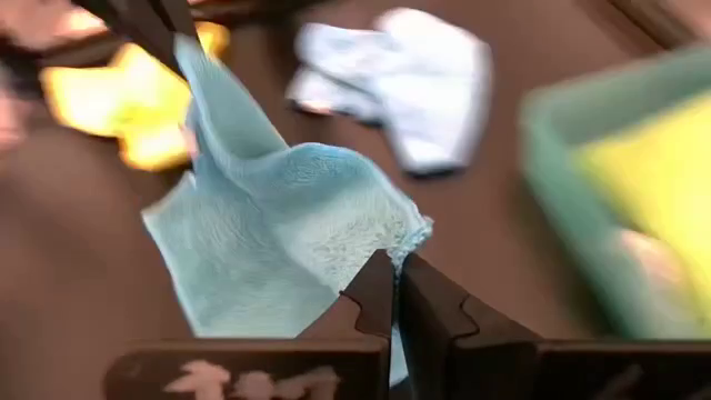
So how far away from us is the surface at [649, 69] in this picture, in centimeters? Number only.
25.4
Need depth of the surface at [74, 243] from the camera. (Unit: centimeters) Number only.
34.2
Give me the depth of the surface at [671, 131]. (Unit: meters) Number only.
0.240
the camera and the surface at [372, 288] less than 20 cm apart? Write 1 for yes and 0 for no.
1
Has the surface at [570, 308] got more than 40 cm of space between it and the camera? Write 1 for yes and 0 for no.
0
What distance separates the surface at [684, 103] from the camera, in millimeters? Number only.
263
